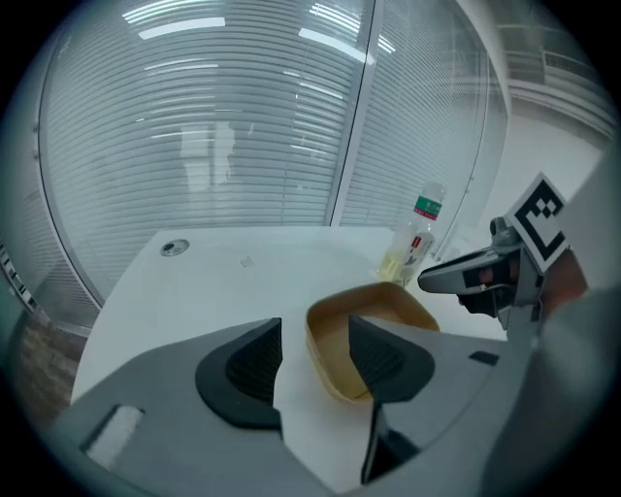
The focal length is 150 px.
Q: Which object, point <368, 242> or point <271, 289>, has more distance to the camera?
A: point <368, 242>
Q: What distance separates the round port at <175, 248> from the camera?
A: 246 mm
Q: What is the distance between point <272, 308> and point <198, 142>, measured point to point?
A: 389 mm
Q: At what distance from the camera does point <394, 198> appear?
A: 548 mm
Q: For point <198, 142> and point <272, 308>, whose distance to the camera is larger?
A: point <198, 142>
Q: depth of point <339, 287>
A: 265 mm
